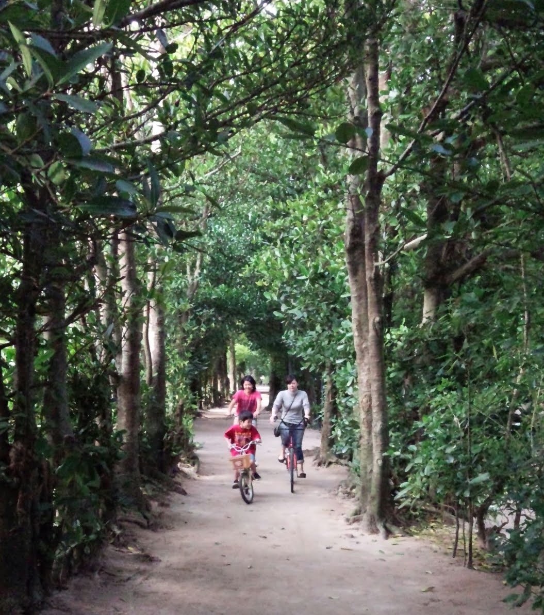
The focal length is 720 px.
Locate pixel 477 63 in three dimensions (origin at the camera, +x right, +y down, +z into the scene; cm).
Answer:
(153, -182, 534)

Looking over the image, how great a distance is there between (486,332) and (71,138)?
4566 millimetres

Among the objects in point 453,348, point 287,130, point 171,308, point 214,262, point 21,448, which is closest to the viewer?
point 21,448

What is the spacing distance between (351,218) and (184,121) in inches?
201

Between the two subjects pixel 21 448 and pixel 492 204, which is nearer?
pixel 492 204

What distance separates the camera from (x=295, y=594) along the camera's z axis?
6395 millimetres

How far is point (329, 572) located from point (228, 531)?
235 centimetres

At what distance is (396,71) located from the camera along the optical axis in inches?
368

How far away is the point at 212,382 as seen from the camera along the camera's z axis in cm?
4366

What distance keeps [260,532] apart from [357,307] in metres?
3.20

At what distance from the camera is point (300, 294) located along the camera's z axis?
521 inches

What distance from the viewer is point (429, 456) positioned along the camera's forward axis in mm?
7418

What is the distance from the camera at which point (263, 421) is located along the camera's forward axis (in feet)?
122

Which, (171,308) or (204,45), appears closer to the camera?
(204,45)

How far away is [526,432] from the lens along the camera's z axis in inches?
223

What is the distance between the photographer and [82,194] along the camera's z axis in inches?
133

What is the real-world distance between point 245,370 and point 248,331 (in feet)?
140

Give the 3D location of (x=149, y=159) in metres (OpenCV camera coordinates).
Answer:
(-0.54, -0.65, 3.16)

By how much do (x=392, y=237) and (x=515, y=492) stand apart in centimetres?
577

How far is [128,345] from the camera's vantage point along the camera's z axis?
8.61m

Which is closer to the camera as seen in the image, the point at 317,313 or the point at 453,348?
the point at 453,348

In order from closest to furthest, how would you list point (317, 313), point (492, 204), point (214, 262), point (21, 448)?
point (492, 204) < point (21, 448) < point (317, 313) < point (214, 262)

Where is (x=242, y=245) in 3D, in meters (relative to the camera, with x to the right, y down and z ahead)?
(-0.96, -2.04, 23.41)
